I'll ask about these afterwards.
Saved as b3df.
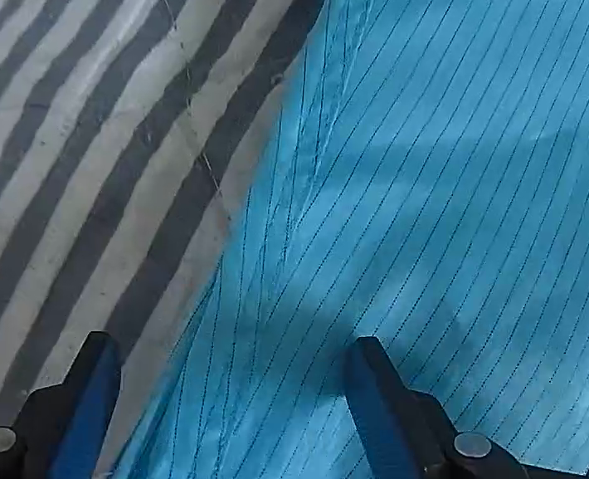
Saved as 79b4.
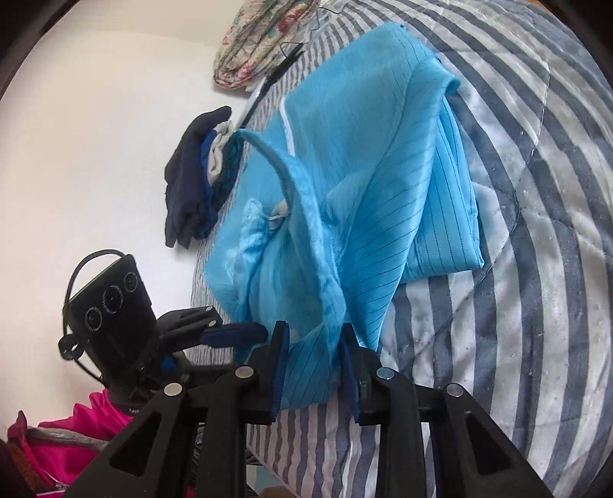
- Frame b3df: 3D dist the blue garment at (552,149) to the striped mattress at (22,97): 0.176 m.
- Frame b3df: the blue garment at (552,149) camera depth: 0.135 m.
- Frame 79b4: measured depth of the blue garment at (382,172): 0.102 m.
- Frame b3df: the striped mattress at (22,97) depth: 0.158 m.
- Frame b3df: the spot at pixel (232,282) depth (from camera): 0.122 m.
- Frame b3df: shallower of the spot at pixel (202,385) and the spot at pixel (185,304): The spot at pixel (202,385).
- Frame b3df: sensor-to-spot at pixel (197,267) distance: 0.143 m.
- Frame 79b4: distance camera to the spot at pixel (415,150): 0.086 m.
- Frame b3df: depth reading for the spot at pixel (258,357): 0.121 m.
